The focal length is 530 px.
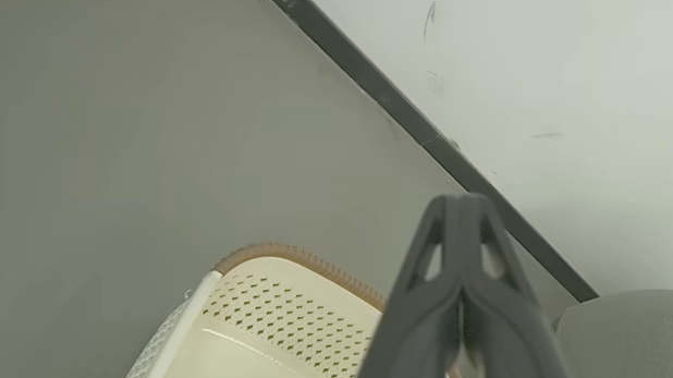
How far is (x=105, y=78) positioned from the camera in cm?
66.4

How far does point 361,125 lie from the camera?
2.907 ft

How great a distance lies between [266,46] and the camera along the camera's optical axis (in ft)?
2.74

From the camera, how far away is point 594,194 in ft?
2.93

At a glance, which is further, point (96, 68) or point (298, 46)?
point (298, 46)

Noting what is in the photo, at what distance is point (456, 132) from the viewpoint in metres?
0.93

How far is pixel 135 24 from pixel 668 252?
95.3 cm

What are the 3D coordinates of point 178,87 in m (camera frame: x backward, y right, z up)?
(-0.717, -0.191, 0.127)

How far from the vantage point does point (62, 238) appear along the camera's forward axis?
1.869ft

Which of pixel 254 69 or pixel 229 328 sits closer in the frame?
pixel 229 328

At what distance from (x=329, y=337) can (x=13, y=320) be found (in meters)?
0.27

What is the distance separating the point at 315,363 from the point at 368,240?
222mm

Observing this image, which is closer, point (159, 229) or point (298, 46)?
point (159, 229)

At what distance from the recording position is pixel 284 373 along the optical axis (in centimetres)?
62.3

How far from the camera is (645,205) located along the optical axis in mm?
862

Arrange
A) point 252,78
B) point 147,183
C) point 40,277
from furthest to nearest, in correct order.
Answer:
1. point 252,78
2. point 147,183
3. point 40,277

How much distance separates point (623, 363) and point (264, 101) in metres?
0.62

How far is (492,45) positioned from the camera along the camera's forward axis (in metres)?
0.80

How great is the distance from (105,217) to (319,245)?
253 millimetres

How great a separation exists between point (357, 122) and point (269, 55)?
171 millimetres

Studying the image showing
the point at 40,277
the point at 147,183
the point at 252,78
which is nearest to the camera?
the point at 40,277

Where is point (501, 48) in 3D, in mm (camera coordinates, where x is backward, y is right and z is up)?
(-791, 254, 221)

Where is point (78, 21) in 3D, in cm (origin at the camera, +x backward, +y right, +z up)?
(-67.5, -28.7, 19.2)
